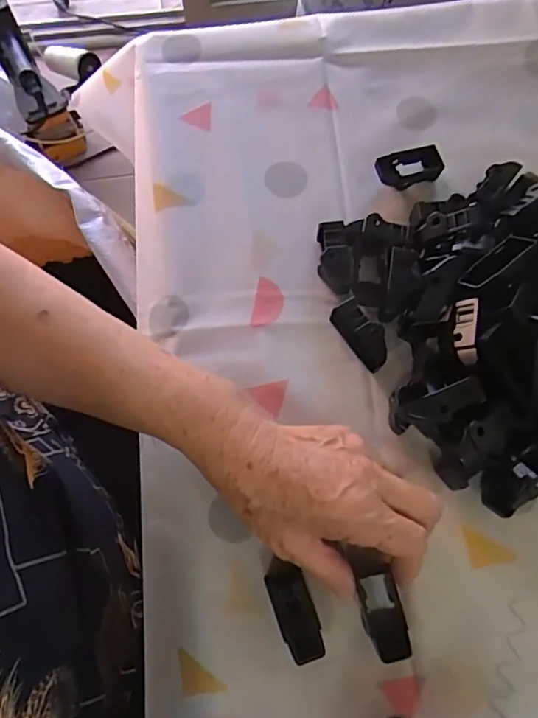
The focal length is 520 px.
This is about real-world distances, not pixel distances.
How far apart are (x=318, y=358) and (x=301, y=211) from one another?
4.58 inches

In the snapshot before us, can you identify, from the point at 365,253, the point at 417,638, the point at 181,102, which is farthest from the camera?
the point at 181,102

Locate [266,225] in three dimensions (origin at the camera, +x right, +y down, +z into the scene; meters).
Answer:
(-0.002, -0.100, 0.393)

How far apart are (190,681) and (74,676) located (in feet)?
0.217

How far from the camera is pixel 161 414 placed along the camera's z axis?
0.944 feet

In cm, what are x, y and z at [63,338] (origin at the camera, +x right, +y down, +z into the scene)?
(-11.2, -1.1, 28.4)

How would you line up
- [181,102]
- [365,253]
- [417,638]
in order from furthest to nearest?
[181,102] > [365,253] > [417,638]

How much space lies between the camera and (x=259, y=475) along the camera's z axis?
284 mm

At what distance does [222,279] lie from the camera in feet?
1.239

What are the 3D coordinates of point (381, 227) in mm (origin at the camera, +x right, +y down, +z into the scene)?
(79, -93, 371)

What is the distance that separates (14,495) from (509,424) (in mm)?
284

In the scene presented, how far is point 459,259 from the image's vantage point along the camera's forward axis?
342mm

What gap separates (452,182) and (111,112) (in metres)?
0.335

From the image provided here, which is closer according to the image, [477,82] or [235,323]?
[235,323]

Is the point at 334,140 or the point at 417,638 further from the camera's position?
the point at 334,140

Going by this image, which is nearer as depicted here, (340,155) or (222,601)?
(222,601)

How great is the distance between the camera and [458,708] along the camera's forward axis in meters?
0.303

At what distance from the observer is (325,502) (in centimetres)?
27.7

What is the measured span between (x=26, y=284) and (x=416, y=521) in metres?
0.252

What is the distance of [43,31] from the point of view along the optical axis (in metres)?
1.164

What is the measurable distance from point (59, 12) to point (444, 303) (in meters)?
1.259

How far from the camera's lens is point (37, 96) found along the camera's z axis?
92.3 centimetres

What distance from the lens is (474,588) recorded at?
0.323 meters
